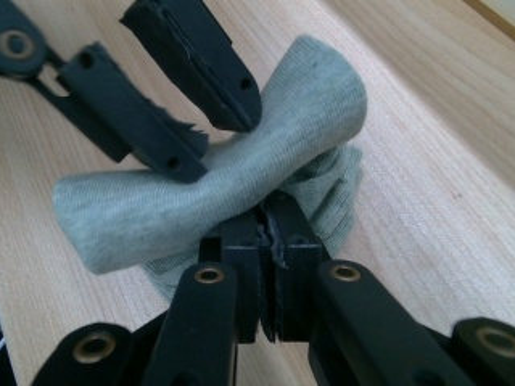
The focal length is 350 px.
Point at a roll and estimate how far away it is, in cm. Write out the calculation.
Location: (206, 193)
Opposite edges: (72, 245), (357, 75)
Apparent size = √((357 - 72)² + (245 - 75)²) = 332 px
Actual size ≈ 6.9 cm
Distance = focal length · actual size / apparent size = 350 · 6.9 / 332 = 7.3 cm
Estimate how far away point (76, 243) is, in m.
0.075
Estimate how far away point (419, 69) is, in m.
0.133
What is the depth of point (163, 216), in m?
0.071
